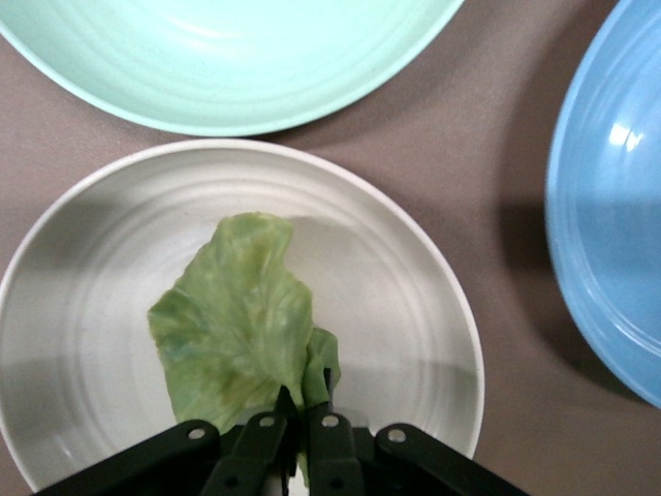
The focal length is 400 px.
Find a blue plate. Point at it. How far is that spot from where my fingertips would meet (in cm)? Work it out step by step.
Where the fingertips would meet: at (308, 403), depth ~ 16.4 cm
Blue plate: at (604, 164), depth ~ 15.0 cm
Ahead = object depth - fingertip depth = 15.0 - 16.4 = -1.4 cm
Right of the fingertips ~ 11.3 cm
Down from the fingertips ~ -9.5 cm
Straight-line distance = sqrt(ahead**2 + right**2 + down**2) = sqrt((-1.4)**2 + 11.3**2 + (-9.5)**2) = 14.8 cm
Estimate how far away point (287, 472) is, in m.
0.12
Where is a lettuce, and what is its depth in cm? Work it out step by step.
Pixel: (232, 331)
Edges: (156, 345), (311, 300)
Size in pixels = sqrt((311 - 156)**2 + (345 - 300)**2) = 161 px
True size ~ 6.2 cm
Depth = focal length * true size / size in pixels = 400 * 6.2 / 161 = 15.4 cm
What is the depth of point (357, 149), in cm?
16.1
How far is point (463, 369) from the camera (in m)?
0.16
